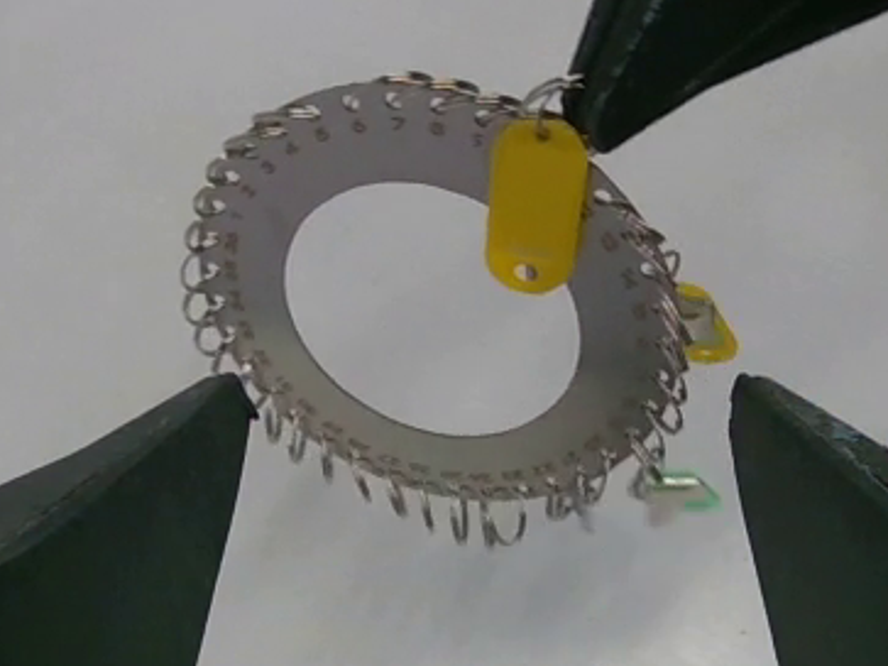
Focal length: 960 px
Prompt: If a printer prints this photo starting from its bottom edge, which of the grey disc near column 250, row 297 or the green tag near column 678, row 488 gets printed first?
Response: the green tag

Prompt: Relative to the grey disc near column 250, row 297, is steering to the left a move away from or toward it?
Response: toward

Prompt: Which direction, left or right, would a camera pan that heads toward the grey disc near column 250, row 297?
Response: left

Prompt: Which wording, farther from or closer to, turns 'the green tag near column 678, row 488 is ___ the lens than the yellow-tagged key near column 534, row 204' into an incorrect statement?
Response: closer to

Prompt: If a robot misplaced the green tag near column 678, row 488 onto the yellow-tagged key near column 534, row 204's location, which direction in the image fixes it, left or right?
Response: right

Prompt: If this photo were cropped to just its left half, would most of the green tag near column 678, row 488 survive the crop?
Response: no

